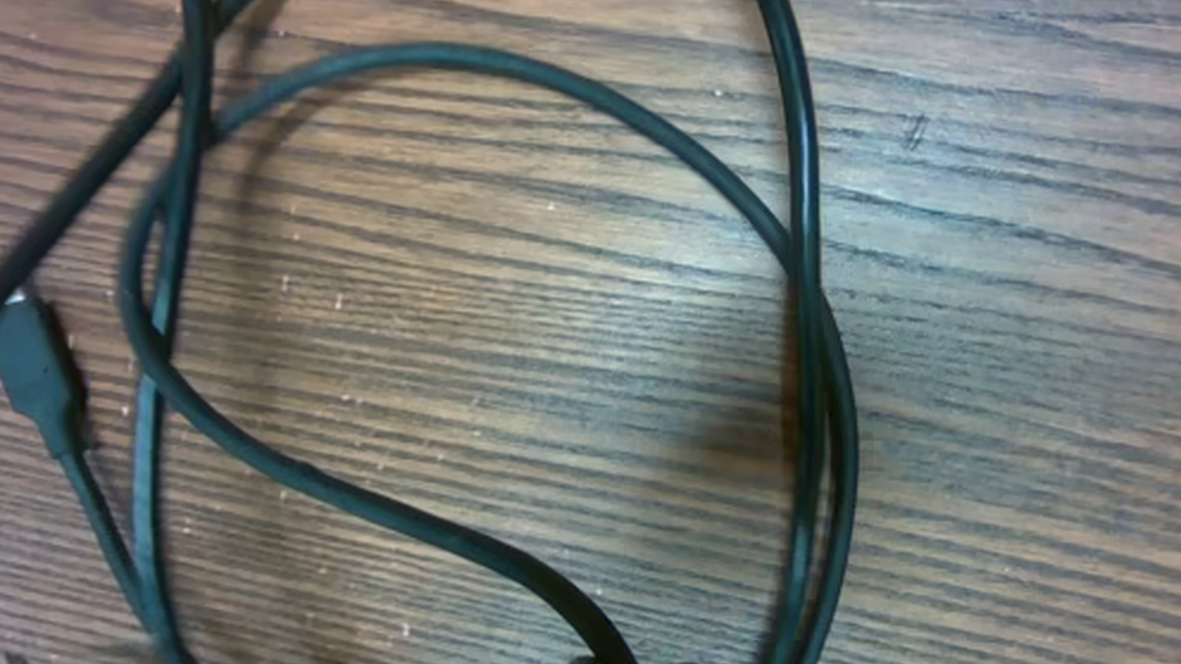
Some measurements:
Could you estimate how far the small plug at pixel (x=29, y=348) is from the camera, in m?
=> 0.168 m
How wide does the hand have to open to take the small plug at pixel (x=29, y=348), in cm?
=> 1.7 cm
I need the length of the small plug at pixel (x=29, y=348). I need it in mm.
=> 36 mm
